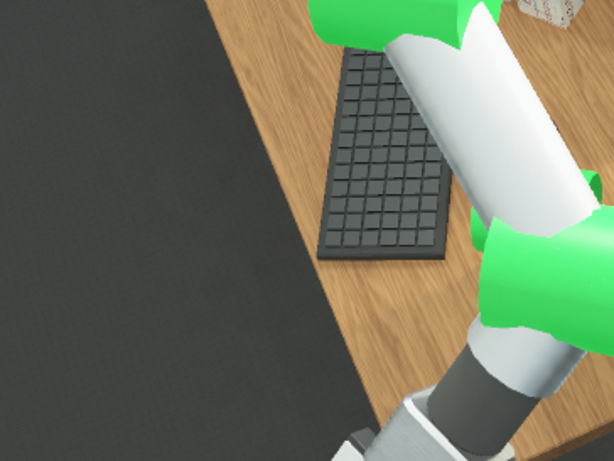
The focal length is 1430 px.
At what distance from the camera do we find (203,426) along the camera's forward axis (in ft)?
7.683

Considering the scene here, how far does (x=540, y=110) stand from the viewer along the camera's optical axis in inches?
32.40

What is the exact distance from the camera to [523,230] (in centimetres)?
81.0

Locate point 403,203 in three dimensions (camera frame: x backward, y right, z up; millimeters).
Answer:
(-1429, 97, 27)

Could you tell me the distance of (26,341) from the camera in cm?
251.1

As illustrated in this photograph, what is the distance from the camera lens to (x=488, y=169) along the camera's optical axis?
2.666ft

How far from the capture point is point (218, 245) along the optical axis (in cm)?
249.1

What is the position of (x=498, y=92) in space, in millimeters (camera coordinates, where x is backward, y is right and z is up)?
(-810, 109, 79)

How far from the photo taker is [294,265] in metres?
2.431

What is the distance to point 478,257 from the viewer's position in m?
1.397

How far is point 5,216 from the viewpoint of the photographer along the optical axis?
2646 mm
